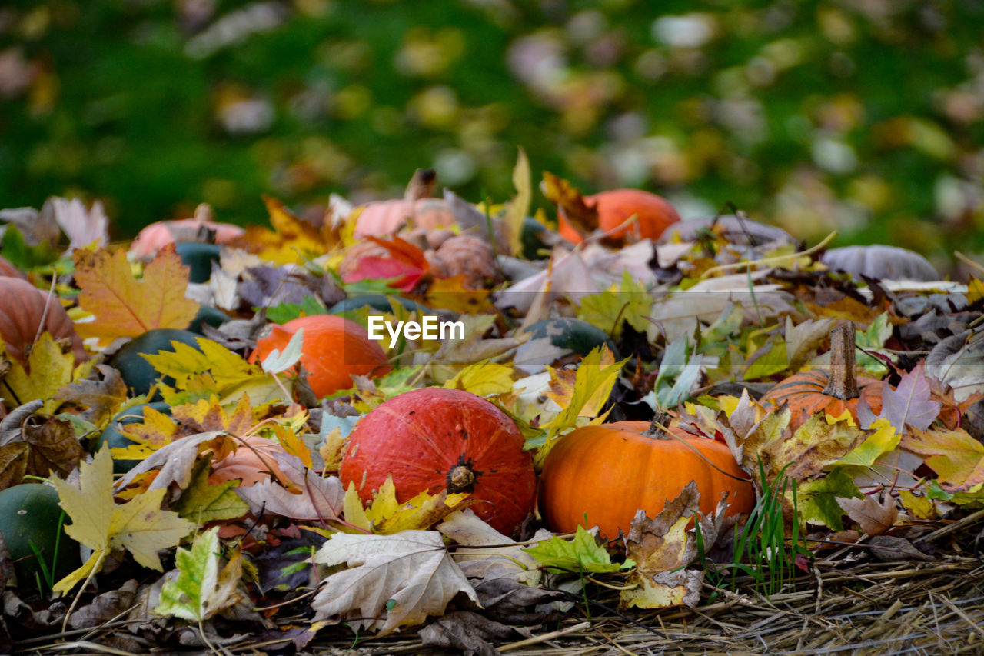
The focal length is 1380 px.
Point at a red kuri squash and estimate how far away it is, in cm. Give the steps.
Location: (443, 453)
Edges: (352, 431), (535, 477)
Size in the image = √((535 − 352)² + (477 − 431)²) = 189 px
Real size ≈ 16.8 cm
Distance from the camera = focal length × real size / size in the image = 1380 × 16.8 / 189 = 122.7 cm
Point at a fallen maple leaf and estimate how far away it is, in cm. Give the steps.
Location: (387, 581)
Edges: (323, 584), (463, 574)
Size in the image = √((463 − 323)² + (584 − 574)²) = 140 px
Real size ≈ 11.6 cm
Distance from the camera = focal length × real size / size in the image = 1380 × 11.6 / 140 = 114.3 cm
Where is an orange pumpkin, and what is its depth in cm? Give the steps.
Location: (633, 477)
Edges: (541, 483), (742, 471)
Size in the image = √((742 − 541)² + (483 − 471)²) = 201 px
Real size ≈ 18.3 cm
Distance from the camera = focal length × real size / size in the image = 1380 × 18.3 / 201 = 125.6 cm
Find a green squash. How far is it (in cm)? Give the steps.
Location: (377, 304)
Edges: (332, 305), (433, 311)
Size in the image = √((433 − 332)² + (311 − 305)²) = 101 px
Real size ≈ 12.5 cm
Distance from the camera = focal length × real size / size in the image = 1380 × 12.5 / 101 = 170.8 cm
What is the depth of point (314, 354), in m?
1.521
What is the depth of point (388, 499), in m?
1.188
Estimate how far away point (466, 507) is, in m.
1.220
